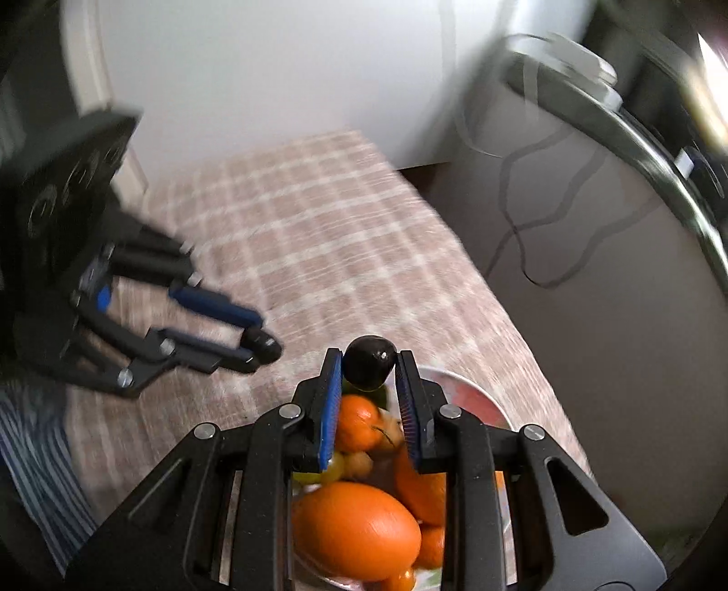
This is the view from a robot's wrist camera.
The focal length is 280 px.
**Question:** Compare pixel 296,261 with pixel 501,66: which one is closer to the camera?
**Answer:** Looks like pixel 296,261.

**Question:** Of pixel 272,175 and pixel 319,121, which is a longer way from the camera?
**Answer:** It's pixel 319,121.

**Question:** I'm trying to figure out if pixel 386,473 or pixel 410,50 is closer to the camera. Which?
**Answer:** Pixel 386,473.

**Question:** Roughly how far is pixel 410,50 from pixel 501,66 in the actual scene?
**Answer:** Looks like 7.5 inches.

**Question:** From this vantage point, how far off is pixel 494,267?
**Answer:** About 22.7 inches.

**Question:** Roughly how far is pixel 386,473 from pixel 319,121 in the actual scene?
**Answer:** They're about 18.0 inches apart.

